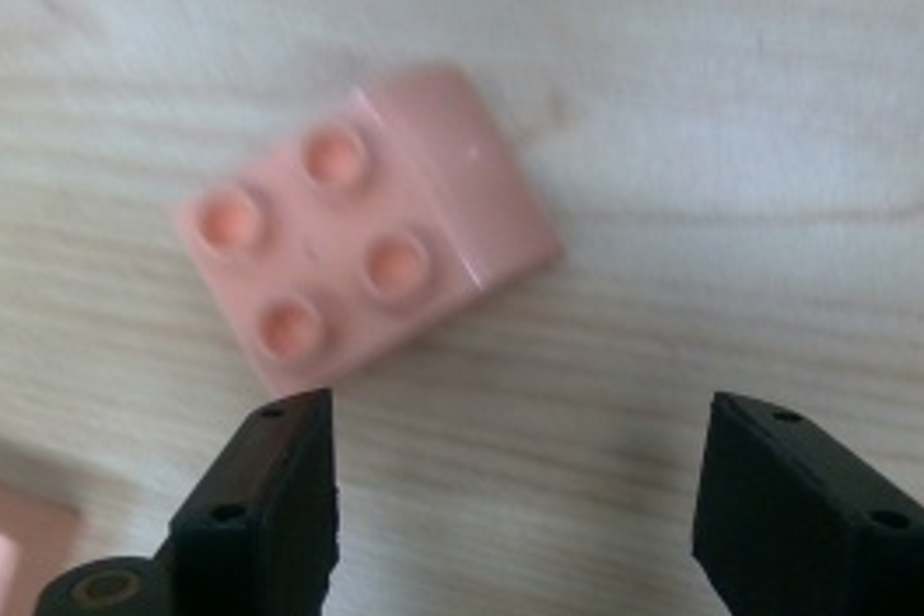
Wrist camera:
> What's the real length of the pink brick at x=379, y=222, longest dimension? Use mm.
approximately 52 mm
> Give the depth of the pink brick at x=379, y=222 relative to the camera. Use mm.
approximately 120 mm
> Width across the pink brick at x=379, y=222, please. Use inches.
approximately 1.4 in
